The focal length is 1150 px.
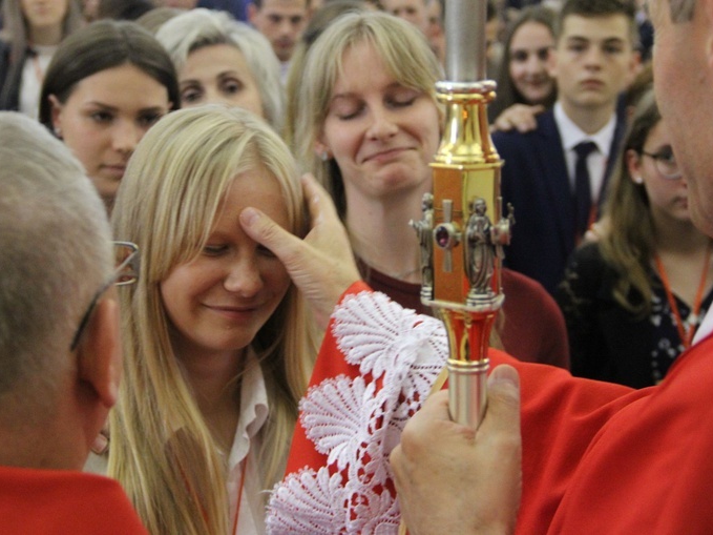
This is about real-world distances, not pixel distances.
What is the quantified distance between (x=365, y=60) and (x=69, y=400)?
2052 mm

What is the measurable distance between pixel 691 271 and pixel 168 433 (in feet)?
7.02

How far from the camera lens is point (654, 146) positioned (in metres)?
3.79

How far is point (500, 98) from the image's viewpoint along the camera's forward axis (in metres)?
5.84

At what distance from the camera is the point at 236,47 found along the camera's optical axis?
4.64m

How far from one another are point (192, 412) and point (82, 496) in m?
1.00

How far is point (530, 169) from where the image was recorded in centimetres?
462

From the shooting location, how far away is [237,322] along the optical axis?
2.37m

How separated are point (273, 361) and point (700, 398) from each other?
1298 mm

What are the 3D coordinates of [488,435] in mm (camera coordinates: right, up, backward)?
(190, -241, -1652)

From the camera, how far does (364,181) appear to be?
3293 mm

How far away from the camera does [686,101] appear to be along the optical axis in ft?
5.13

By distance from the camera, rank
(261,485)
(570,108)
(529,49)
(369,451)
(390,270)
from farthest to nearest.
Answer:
(529,49)
(570,108)
(390,270)
(261,485)
(369,451)

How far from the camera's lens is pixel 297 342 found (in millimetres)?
2579

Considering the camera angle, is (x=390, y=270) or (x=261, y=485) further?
(x=390, y=270)

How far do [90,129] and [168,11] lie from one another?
160 centimetres

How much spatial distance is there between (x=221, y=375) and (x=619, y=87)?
312 cm

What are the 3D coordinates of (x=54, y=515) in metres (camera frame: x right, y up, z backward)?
(-0.35, -0.29, -1.34)

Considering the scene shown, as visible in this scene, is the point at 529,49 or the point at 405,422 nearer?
the point at 405,422

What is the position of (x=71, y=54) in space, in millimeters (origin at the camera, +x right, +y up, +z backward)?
(-934, 700, -3786)

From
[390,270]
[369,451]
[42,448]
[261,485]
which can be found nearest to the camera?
[42,448]

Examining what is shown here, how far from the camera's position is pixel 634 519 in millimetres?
1495
